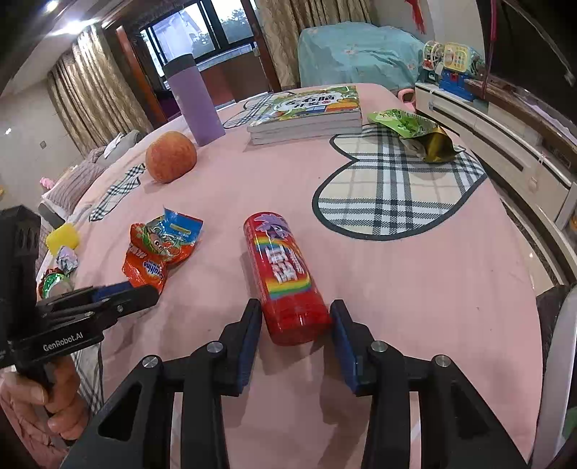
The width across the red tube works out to 0.03 m.
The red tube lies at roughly 0.10 m from the camera.
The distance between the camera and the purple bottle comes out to 0.26 m.
